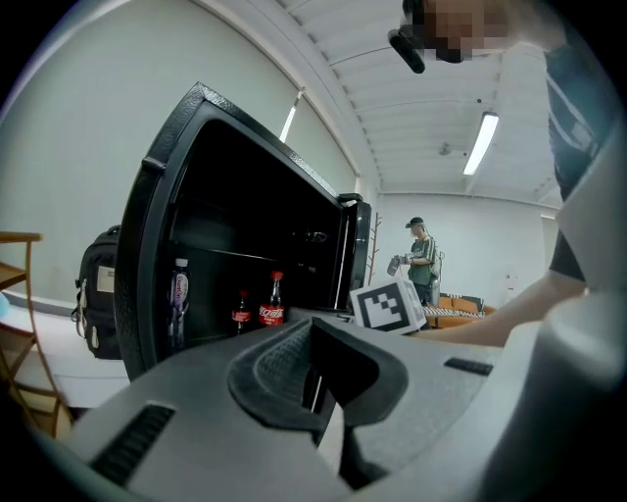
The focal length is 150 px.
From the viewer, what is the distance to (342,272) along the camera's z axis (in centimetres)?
34.8

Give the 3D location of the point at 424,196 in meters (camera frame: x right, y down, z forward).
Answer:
(2.538, -1.159, 2.796)

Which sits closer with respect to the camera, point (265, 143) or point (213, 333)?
point (265, 143)

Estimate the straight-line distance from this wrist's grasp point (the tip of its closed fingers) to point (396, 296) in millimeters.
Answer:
97

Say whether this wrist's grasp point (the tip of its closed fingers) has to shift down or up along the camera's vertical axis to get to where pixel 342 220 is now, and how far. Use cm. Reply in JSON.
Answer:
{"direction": "up", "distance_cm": 12.2}

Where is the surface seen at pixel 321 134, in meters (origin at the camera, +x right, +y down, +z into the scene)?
(0.104, -1.354, 1.519)

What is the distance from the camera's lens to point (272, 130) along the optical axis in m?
0.965

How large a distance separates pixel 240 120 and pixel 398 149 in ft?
9.494

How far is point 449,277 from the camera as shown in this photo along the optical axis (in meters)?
2.317

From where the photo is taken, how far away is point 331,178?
1807 mm

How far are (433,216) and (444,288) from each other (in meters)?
1.547

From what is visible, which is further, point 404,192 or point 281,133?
point 404,192

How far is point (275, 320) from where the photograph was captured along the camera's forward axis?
337mm

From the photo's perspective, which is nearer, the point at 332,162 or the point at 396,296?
the point at 396,296

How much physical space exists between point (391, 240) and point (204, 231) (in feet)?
11.137

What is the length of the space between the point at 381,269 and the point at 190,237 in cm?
334.4

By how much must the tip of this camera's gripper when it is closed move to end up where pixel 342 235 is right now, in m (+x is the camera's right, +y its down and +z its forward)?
(0.064, -0.082, 0.250)

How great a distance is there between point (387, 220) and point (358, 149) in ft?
5.882

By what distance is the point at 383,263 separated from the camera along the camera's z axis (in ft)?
10.102

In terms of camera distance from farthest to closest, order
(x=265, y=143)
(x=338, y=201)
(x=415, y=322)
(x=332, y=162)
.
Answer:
1. (x=332, y=162)
2. (x=338, y=201)
3. (x=265, y=143)
4. (x=415, y=322)

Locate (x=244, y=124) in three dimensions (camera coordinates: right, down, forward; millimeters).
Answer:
(-85, -153, 141)

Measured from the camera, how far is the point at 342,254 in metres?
0.353

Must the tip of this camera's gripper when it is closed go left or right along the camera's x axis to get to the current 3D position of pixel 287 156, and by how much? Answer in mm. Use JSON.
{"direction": "left", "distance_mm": 47}

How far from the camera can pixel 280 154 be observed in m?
0.193

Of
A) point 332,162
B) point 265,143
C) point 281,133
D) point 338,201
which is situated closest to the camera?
point 265,143

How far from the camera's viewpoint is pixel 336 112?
1.415 meters

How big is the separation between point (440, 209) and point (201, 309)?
3956 mm
